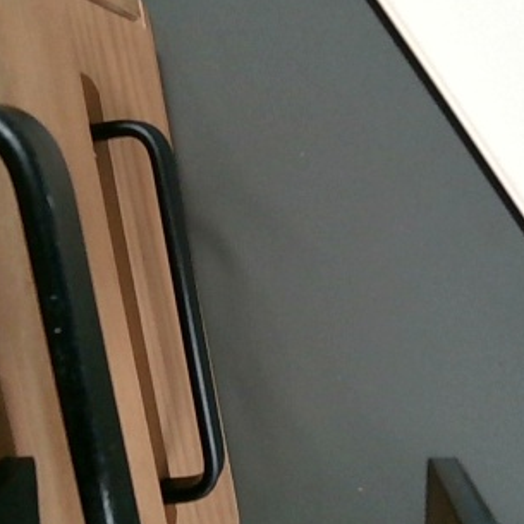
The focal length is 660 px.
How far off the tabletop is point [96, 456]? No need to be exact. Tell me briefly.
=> It's 28 centimetres up.
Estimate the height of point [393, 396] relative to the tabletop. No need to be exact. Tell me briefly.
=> It's 0 centimetres up.
